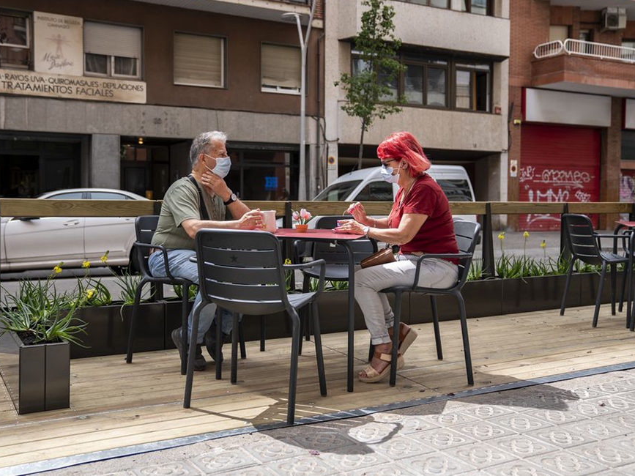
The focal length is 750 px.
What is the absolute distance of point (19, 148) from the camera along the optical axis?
1889cm

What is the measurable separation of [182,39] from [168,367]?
1705cm

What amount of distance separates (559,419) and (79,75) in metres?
17.5

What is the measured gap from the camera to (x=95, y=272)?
507 inches

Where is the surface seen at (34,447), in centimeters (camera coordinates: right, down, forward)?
(-137, 102, 366)

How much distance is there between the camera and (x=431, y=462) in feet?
11.4

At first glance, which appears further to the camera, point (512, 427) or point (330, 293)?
point (330, 293)

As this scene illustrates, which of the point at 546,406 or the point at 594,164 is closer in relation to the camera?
the point at 546,406

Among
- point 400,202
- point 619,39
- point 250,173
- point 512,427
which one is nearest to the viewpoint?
point 512,427

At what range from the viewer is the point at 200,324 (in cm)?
518

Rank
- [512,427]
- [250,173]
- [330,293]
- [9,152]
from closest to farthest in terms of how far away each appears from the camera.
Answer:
[512,427], [330,293], [9,152], [250,173]

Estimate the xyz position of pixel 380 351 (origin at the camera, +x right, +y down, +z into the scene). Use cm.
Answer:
(42, 75, 499)

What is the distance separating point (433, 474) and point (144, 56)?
18609 mm

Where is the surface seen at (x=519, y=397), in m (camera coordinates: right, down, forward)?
(1.23, 0.97, 4.59)

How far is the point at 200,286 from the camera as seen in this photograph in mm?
4357

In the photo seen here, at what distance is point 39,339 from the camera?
4353mm

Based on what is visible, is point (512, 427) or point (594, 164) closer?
point (512, 427)

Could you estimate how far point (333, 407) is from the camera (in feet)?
14.3

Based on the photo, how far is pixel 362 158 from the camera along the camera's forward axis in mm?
24756

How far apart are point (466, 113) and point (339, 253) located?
68.7ft

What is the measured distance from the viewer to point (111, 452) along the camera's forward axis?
357 centimetres

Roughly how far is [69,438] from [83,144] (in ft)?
55.7

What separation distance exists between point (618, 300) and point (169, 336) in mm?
5358
